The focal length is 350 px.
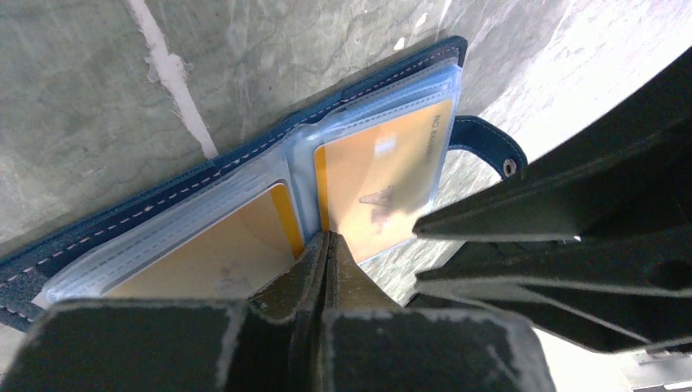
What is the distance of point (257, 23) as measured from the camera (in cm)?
8.1

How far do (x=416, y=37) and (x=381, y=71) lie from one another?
1.8 cm

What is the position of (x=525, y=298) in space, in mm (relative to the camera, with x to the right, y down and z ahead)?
(69, 38, 133)

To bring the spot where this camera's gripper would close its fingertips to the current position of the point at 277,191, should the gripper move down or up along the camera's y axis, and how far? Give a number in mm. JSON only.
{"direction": "up", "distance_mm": 20}

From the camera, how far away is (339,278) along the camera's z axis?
3.67 inches

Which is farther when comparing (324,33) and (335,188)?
(335,188)

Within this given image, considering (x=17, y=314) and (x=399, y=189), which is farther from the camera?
(x=399, y=189)

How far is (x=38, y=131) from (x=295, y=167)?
0.060 m

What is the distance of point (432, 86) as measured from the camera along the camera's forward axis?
0.121m

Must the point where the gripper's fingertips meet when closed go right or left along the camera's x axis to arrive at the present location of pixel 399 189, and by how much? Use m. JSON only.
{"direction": "right", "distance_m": 0.029}

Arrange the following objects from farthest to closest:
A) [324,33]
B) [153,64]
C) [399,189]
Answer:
[399,189]
[324,33]
[153,64]

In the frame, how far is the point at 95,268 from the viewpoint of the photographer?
86 millimetres

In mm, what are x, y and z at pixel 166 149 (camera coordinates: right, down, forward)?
(-43, -12, 85)

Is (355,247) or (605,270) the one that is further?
(355,247)

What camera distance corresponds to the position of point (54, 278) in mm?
82

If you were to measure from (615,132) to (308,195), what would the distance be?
10.3 centimetres

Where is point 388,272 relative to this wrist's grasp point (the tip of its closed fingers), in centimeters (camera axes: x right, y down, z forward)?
(3.5, 3.3, 9.1)

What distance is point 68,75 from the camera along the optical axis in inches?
2.53

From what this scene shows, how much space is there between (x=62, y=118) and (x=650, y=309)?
0.175 meters

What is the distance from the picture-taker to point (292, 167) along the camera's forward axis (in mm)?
107

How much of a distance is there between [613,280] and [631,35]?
0.285m

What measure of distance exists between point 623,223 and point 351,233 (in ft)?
0.349

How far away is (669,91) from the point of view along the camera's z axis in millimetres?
105

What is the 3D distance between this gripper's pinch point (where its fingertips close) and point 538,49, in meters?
0.151

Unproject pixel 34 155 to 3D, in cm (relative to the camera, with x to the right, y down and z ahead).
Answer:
(-6.1, -0.8, 6.8)

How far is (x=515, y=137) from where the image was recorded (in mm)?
245

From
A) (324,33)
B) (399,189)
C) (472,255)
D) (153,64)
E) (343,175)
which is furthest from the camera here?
(472,255)
